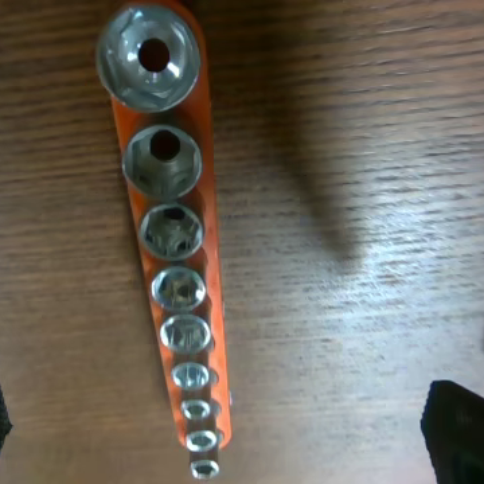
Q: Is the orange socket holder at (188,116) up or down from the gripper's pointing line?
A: up
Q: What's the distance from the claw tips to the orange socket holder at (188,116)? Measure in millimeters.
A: ~60 millimeters
